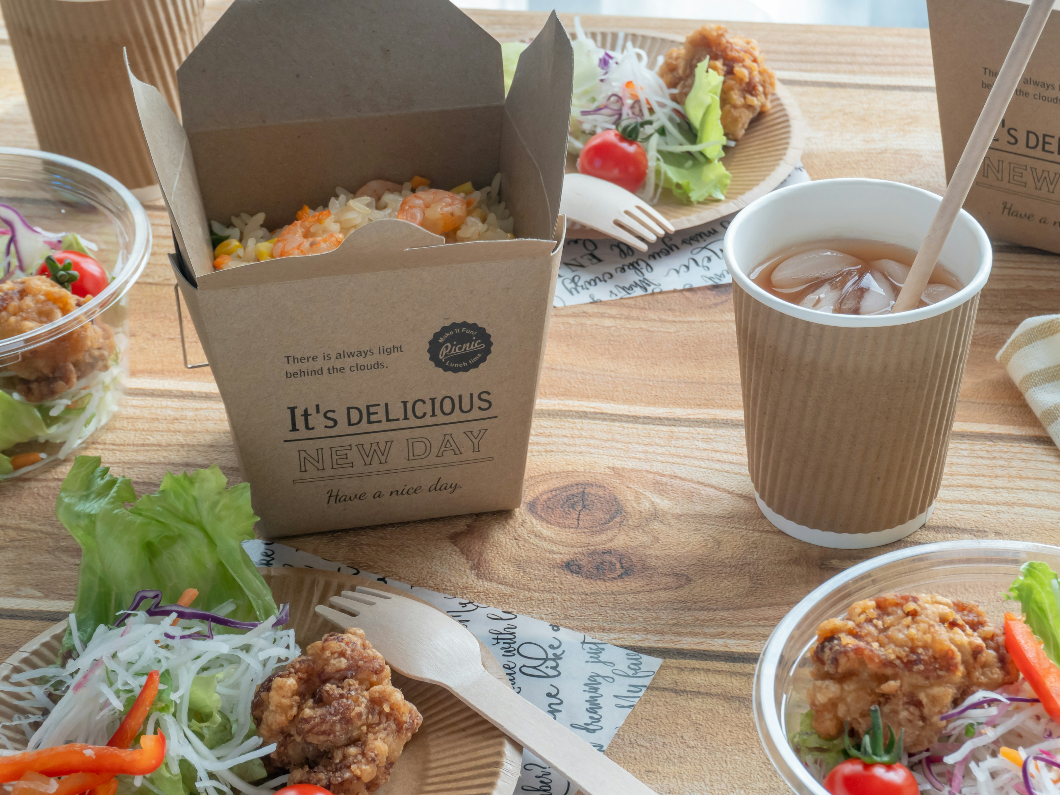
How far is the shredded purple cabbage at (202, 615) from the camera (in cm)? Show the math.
Endpoints: (130, 605), (287, 622)
Actual span: about 4.9 cm
Apparent span = sqrt((287 - 130)^2 + (622 - 605)^2) = 158 px
Focal length: about 2350 px
Depth = focal length * actual span / apparent span = 2350 * 4.9 / 158 = 72.9 cm
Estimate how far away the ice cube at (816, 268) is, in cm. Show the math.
Endpoints: (772, 286), (854, 257)
Actual span: about 2.9 cm
Apparent span = sqrt((854 - 772)^2 + (286 - 257)^2) = 87 px
Depth = focal length * actual span / apparent span = 2350 * 2.9 / 87 = 78.3 cm
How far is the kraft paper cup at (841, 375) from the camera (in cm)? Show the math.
Endpoints: (853, 177), (853, 548)
Actual span: about 12.0 cm
Apparent span = 548 - 177 = 371 px
Depth = focal length * actual span / apparent span = 2350 * 12.0 / 371 = 76.0 cm
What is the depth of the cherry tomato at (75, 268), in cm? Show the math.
Endpoints: (47, 257), (105, 288)
Actual span: about 2.3 cm
Apparent span = sqrt((105 - 47)^2 + (288 - 257)^2) = 66 px
Depth = focal length * actual span / apparent span = 2350 * 2.3 / 66 = 81.9 cm
